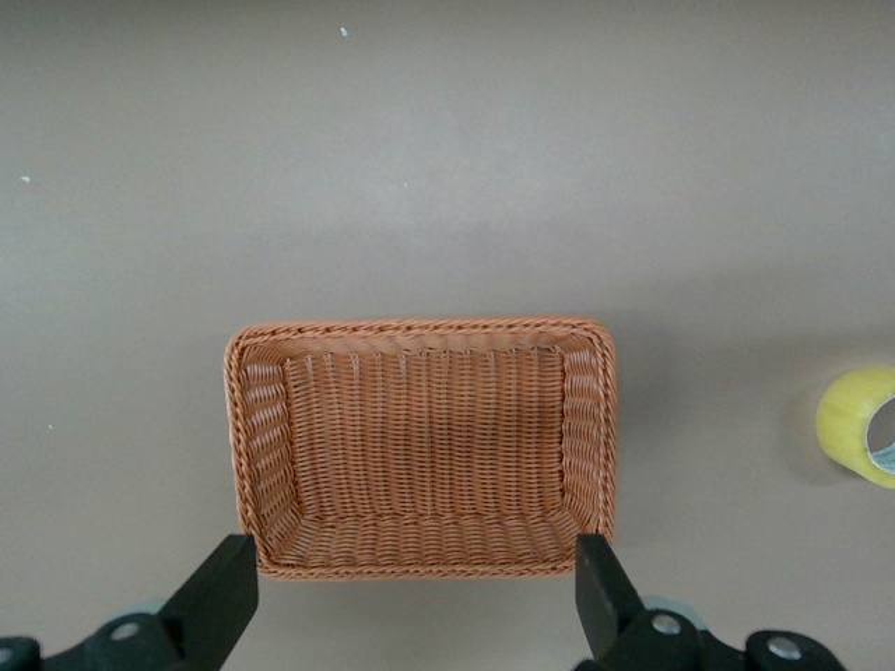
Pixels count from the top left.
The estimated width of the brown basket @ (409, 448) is 9 inches.
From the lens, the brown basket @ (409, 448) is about 21 inches away.
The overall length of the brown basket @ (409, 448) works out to 13 inches.
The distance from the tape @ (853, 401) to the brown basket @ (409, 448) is 17 inches.
